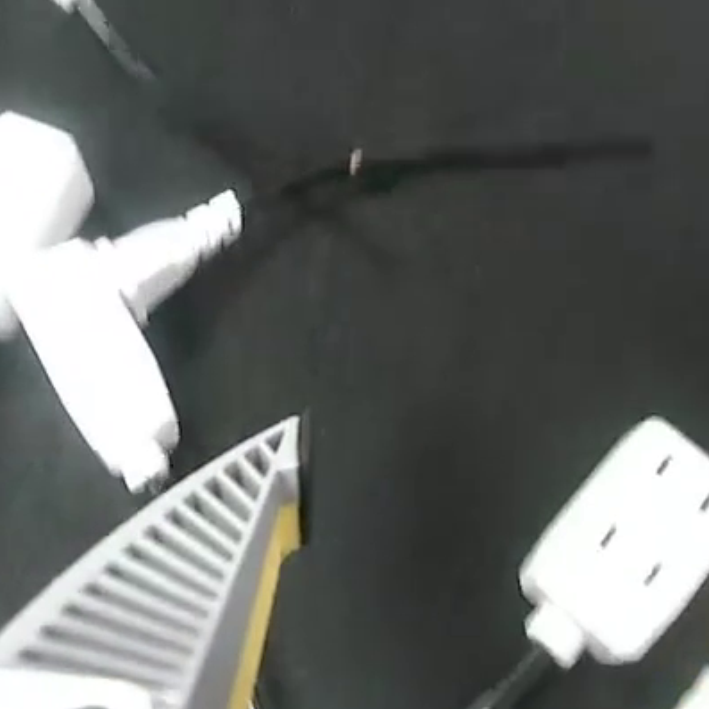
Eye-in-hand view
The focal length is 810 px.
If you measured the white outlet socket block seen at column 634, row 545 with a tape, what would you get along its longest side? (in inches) roughly 2.4 in
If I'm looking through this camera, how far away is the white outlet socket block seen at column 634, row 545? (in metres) roughly 0.176 m
